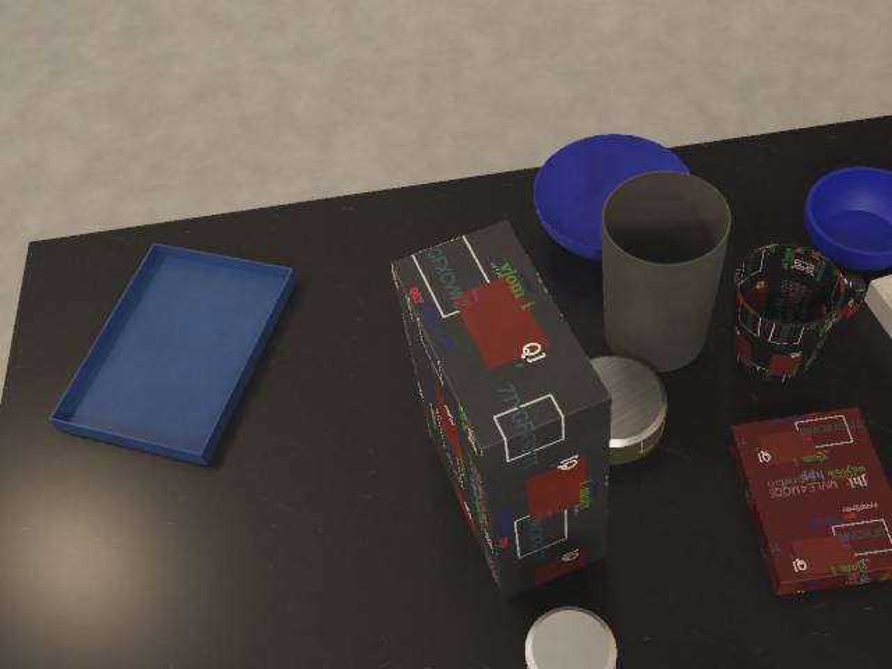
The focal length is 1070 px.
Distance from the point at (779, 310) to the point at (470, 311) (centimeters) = 35
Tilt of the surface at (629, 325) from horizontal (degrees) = 88
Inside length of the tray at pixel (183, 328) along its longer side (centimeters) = 20
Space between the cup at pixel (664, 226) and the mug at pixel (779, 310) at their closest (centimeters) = 1
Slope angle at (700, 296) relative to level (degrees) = 88
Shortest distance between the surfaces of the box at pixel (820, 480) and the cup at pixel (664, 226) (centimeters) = 7
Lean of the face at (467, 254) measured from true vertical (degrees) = 90
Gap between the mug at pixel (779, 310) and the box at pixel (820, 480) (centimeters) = 4
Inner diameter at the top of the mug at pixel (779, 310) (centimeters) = 8
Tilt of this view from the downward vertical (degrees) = 36
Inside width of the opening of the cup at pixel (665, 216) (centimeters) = 9
